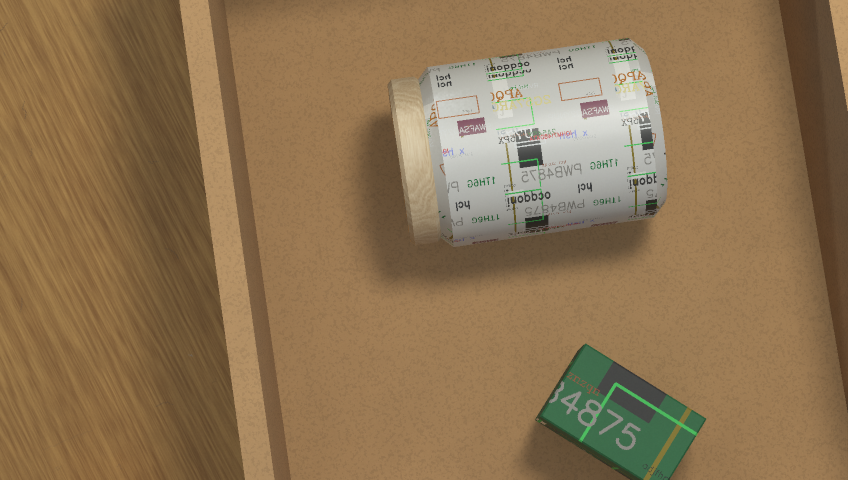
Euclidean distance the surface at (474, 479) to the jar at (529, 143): 0.177 m.
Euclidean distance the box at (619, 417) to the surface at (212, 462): 0.205 m.
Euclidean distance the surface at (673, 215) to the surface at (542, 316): 0.082 m.
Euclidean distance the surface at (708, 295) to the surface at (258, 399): 0.249 m.
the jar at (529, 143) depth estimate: 1.019 m.
